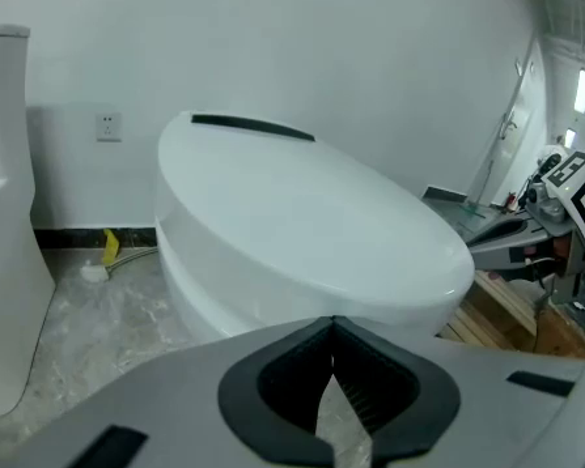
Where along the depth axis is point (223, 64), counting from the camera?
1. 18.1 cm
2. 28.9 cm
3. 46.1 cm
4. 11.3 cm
3
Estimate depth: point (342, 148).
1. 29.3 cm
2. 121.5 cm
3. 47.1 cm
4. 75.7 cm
4
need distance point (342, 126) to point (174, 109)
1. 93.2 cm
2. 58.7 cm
2
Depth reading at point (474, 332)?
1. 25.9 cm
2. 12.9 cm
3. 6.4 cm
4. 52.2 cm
4
